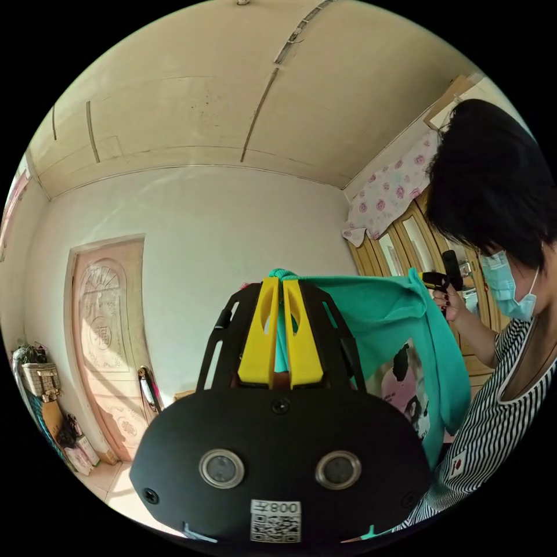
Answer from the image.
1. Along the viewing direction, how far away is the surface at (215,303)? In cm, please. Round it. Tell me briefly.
The depth of the surface at (215,303) is 125 cm.
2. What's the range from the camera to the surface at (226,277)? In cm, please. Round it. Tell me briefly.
From where the picture was taken, the surface at (226,277) is about 133 cm away.
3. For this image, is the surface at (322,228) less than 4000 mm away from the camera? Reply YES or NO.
YES.
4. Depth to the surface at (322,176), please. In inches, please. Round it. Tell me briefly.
The surface at (322,176) lies at roughly 79 in from the camera.
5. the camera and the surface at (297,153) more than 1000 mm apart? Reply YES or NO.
YES.
